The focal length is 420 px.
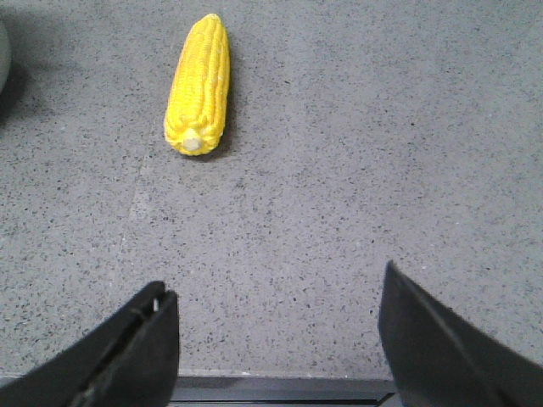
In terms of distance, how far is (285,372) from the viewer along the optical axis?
259 mm

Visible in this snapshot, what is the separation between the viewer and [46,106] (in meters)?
0.40

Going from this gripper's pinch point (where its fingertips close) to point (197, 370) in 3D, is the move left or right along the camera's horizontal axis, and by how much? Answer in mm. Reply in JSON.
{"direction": "left", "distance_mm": 47}

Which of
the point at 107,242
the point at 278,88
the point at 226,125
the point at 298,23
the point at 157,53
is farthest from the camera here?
the point at 298,23

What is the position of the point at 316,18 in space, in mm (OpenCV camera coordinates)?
(54, -200, 478)

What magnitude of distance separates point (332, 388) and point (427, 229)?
136 mm

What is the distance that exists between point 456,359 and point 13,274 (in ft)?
1.02

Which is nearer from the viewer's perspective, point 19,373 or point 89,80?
point 19,373

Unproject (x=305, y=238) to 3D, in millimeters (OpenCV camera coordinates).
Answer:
(27, 34, 313)

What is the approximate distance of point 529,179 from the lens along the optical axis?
34.4 centimetres

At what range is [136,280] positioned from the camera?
11.61 inches

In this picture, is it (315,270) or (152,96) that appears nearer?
(315,270)

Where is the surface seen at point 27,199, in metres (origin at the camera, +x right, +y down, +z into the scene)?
(-0.191, 0.005, 0.334)

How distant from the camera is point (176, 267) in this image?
300 millimetres

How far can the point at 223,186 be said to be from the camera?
0.34 m

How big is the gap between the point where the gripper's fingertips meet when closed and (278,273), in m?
0.18

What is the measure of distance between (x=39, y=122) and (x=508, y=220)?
405 mm

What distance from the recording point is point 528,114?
15.26 inches

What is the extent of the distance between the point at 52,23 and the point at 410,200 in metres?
0.43

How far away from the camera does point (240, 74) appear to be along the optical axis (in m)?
0.42

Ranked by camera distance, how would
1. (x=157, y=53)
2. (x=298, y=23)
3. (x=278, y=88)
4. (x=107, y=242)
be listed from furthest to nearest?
(x=298, y=23) > (x=157, y=53) > (x=278, y=88) > (x=107, y=242)

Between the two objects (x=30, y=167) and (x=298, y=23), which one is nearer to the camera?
(x=30, y=167)

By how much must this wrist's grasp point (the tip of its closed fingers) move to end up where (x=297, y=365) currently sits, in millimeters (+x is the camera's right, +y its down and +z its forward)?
(15, 75, 145)

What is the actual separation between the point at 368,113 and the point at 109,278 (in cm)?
26.3

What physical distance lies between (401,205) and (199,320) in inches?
6.92

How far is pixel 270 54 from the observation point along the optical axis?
44.1 centimetres

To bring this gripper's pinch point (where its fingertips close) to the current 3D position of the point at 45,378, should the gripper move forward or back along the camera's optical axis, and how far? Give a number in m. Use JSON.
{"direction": "back", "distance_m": 0.047}
